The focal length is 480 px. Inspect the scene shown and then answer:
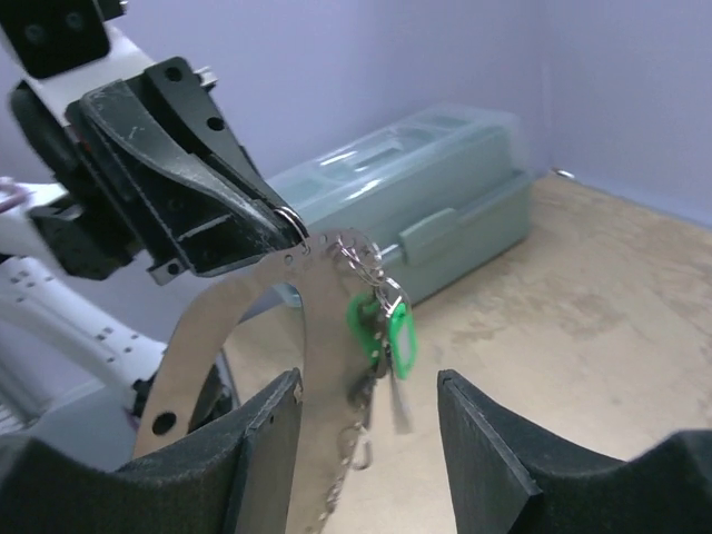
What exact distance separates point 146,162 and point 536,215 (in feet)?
2.454

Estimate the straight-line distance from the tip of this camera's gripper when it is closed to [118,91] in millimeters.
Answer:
177

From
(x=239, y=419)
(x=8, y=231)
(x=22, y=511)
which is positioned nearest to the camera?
(x=22, y=511)

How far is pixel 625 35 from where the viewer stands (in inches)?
28.03

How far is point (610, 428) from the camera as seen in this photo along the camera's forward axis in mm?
479

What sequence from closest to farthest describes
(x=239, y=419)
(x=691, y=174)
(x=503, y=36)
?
(x=239, y=419) → (x=691, y=174) → (x=503, y=36)

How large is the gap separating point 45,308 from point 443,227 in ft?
1.552

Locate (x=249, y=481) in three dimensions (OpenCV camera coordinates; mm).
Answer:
(-18, 37, 83)

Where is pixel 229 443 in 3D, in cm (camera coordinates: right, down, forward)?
(-2.1, 2.9, 8.0)

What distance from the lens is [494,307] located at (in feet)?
2.217

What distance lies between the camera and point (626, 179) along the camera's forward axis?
82.7 centimetres

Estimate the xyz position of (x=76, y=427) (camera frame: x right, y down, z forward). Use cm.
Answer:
(-40.8, 23.5, 71.4)

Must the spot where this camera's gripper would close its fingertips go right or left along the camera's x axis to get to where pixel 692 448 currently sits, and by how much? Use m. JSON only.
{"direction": "right", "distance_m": 0.020}

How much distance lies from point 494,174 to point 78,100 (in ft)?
1.915

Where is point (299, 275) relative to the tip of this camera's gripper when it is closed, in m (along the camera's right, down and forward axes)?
(-0.027, -0.025, 0.048)

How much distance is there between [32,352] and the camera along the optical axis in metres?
0.745

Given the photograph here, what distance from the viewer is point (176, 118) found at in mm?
226

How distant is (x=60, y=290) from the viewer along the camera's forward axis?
1.669 feet

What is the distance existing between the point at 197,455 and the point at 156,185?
17.9cm

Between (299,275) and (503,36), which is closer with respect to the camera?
(299,275)

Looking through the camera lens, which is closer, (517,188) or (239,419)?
(239,419)

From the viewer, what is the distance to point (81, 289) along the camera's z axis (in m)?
0.746

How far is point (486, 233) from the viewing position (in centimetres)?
72.7

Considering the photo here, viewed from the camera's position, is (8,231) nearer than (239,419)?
No

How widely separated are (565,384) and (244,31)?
2.053 feet

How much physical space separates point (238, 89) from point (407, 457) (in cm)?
55.2

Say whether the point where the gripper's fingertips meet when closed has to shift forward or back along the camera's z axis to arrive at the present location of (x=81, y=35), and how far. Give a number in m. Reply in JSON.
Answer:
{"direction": "forward", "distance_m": 0.081}
